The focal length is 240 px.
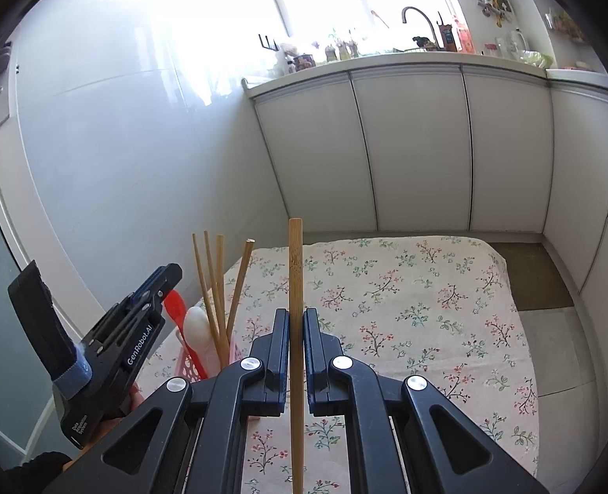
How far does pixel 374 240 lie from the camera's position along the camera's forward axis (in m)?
0.50

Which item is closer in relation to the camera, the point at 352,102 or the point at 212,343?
the point at 212,343

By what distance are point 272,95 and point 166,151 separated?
19.88 inches

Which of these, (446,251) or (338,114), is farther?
(338,114)

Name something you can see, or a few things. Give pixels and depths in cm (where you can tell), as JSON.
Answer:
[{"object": "pink perforated utensil basket", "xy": [188, 366]}, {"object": "red spoon", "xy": [174, 303], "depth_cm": 25.5}, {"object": "white spoon", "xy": [197, 323], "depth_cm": 25.0}, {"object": "floral cloth", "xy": [402, 303], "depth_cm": 36.1}, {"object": "single upright bamboo chopstick", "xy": [295, 264]}]

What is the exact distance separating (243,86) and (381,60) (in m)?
0.54

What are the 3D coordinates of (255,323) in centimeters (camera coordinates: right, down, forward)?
(-8.6, 13.6, 40.7)

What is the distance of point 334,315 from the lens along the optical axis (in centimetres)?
38.3

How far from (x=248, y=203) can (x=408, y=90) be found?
27.77 inches

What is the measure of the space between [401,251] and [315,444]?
376 millimetres

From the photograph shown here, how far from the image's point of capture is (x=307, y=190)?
1.01m

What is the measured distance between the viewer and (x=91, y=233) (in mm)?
348

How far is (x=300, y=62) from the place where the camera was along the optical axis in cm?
110.1

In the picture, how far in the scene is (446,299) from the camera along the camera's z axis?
33.7 cm

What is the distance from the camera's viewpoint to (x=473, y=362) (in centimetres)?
23.5

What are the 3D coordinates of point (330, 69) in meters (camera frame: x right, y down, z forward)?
(0.099, -0.621, 0.670)

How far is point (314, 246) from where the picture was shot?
55.9 centimetres

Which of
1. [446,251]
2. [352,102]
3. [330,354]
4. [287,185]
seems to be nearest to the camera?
[330,354]
